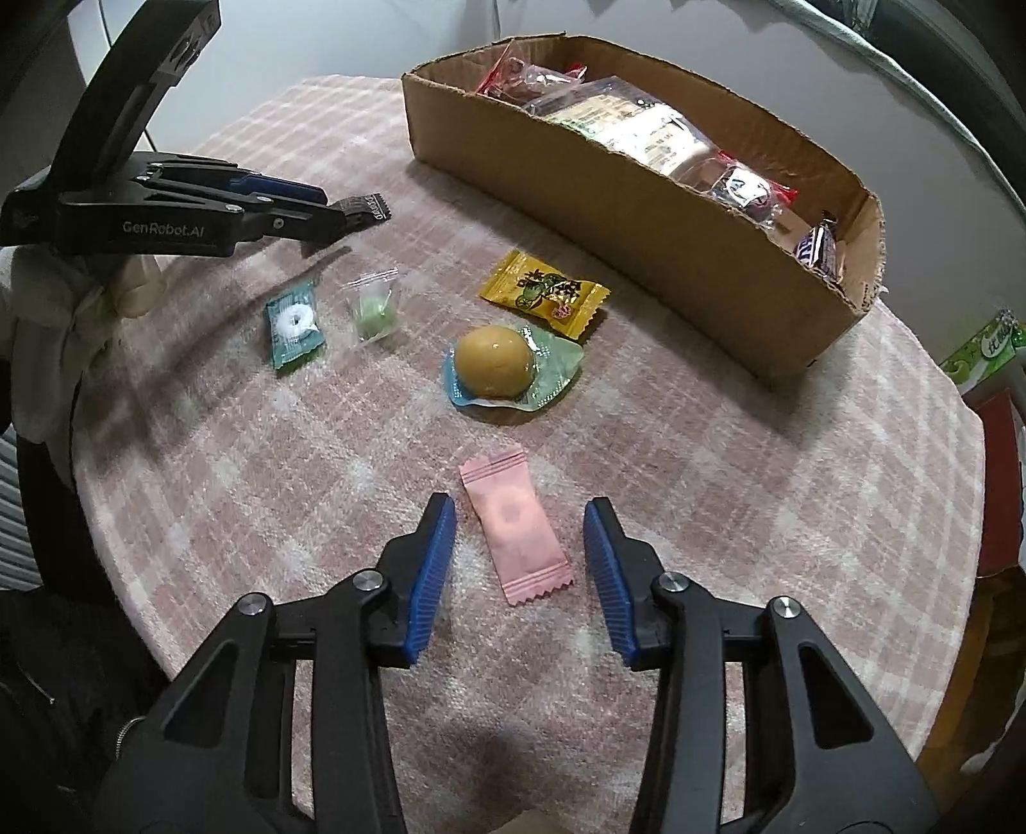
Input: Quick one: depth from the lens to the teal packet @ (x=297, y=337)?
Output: 14.9 cm
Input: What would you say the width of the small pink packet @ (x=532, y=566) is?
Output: 2.0 cm
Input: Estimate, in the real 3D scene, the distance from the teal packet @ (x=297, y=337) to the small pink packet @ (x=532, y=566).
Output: 13.1 cm
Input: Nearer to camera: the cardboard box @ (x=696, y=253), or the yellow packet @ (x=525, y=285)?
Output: The cardboard box
